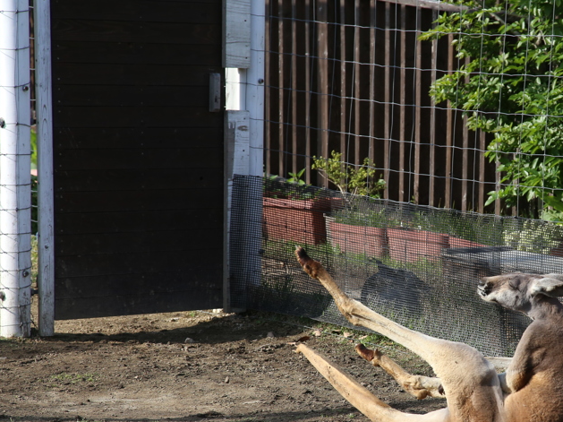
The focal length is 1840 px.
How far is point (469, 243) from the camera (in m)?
13.27
